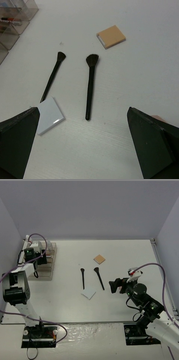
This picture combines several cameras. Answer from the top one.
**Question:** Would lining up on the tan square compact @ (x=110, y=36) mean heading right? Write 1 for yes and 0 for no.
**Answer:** 1

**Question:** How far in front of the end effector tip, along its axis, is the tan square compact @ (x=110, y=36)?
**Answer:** Approx. 0.33 meters.

